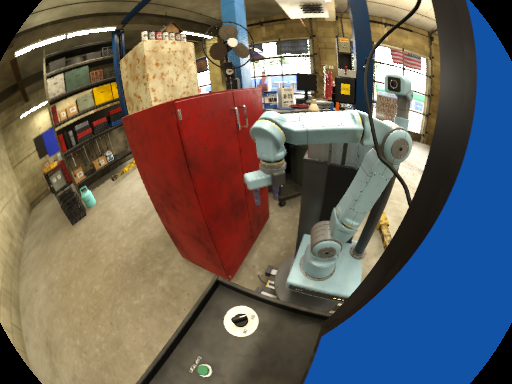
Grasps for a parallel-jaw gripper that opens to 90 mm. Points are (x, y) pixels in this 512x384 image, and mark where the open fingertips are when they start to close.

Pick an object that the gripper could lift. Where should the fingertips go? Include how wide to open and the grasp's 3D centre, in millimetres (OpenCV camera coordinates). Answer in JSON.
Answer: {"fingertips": [[203, 359], [207, 381]], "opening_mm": 50, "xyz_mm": [-97, 343, 194]}

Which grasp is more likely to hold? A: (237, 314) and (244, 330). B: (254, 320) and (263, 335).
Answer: A

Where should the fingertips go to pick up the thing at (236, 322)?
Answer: [[238, 314], [243, 331]]

